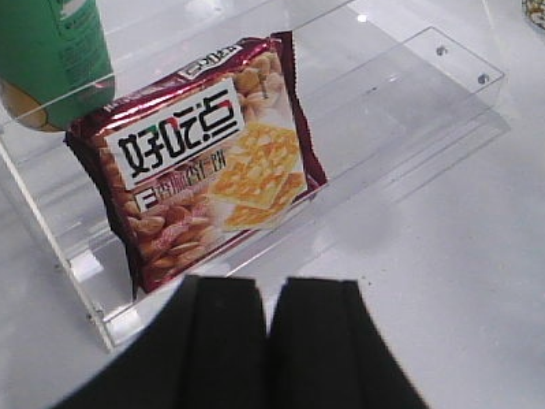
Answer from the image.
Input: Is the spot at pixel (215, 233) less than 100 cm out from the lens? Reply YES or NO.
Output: YES.
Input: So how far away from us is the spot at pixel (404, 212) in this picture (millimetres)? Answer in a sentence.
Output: Relative to the camera, the spot at pixel (404, 212) sits at a depth of 469 mm.
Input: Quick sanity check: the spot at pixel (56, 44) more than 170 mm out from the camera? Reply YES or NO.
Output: YES.
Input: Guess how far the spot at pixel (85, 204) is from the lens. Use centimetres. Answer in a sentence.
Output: The spot at pixel (85, 204) is at a depth of 48.3 cm.
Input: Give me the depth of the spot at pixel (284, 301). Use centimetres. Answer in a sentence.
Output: The depth of the spot at pixel (284, 301) is 10.7 cm.
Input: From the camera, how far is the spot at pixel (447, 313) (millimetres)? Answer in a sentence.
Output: Along the camera's viewing axis, the spot at pixel (447, 313) is 420 mm out.
